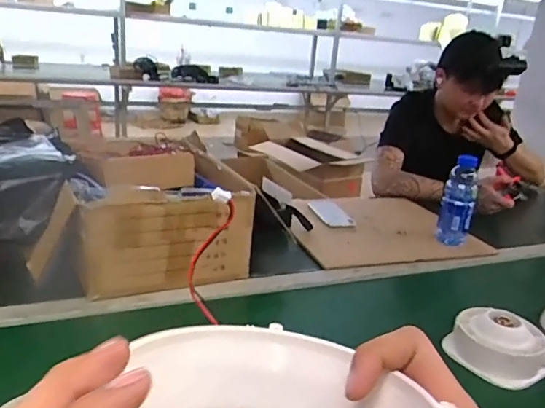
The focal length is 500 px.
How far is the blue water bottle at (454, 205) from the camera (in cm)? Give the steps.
Edges: (468, 155), (449, 245)
Physical size ~ 21.5 cm
Apparent size = sqrt((468 - 449)**2 + (245 - 155)**2) = 92 px
Depth = focal length * physical size / apparent size = 500 * 21.5 / 92 = 116.8 cm
